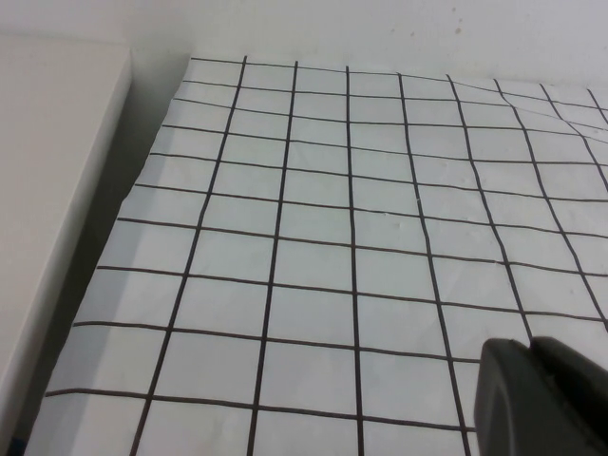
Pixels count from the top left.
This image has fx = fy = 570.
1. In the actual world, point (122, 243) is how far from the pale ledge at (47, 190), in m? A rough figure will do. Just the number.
0.07
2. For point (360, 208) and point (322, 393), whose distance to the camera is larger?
point (360, 208)
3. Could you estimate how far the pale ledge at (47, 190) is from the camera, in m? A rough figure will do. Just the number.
0.37
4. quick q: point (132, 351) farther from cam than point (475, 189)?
no
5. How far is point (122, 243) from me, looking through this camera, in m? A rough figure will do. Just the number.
0.34
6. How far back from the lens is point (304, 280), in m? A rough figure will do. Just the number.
0.34
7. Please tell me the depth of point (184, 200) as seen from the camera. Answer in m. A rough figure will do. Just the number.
0.38
